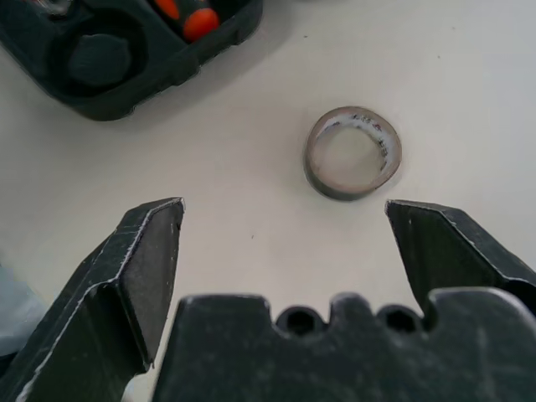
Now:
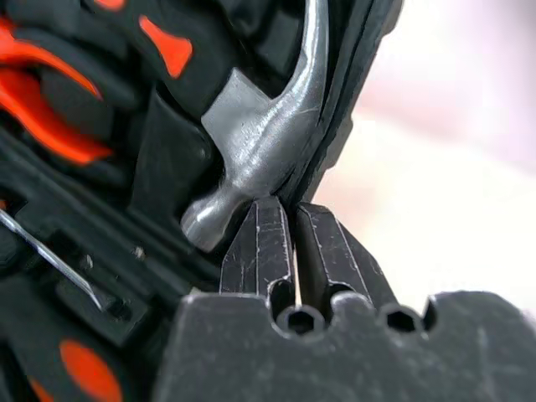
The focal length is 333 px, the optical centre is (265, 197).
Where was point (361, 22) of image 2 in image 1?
out of view
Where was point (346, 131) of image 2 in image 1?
out of view
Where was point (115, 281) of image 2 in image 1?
out of view
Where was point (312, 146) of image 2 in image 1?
out of view
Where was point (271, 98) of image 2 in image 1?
out of view
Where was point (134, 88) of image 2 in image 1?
out of view
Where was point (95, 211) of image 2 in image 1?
out of view
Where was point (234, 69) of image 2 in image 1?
out of view
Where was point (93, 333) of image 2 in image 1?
out of view
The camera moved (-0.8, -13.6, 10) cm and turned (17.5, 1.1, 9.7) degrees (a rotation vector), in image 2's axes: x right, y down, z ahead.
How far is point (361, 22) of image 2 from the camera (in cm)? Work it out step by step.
Same point in image 1: out of view, so can't triangulate
Depth by eye ≈ 7.1 cm
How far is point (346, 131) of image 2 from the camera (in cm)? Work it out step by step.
Same point in image 1: out of view, so can't triangulate
Depth by eye ≈ 8.7 cm
